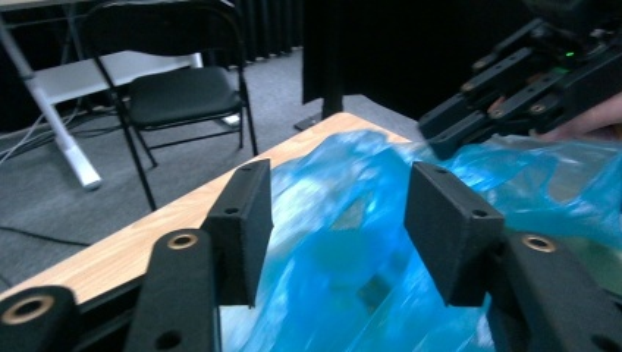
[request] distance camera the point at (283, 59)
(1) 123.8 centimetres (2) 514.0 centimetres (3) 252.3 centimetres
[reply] (3) 252.3 centimetres
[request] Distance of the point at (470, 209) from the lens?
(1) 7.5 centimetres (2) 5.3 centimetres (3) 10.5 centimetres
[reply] (1) 7.5 centimetres
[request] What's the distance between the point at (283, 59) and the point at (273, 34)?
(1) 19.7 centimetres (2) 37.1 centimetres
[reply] (1) 19.7 centimetres
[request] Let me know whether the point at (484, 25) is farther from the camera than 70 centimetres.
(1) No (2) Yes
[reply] (2) Yes
